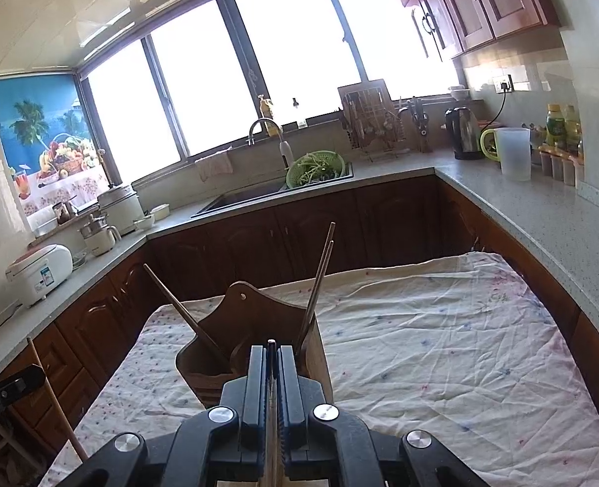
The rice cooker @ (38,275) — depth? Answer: Its depth is about 97 cm.
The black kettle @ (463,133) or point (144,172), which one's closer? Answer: I'd say the black kettle @ (463,133).
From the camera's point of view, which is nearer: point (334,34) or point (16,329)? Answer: Point (16,329) is the nearer one.
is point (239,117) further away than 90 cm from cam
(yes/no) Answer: yes
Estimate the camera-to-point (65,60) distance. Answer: Depth: 154 cm.
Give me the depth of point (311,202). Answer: Depth: 129 cm.
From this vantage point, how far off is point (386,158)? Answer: Roughly 148 cm from the viewpoint.
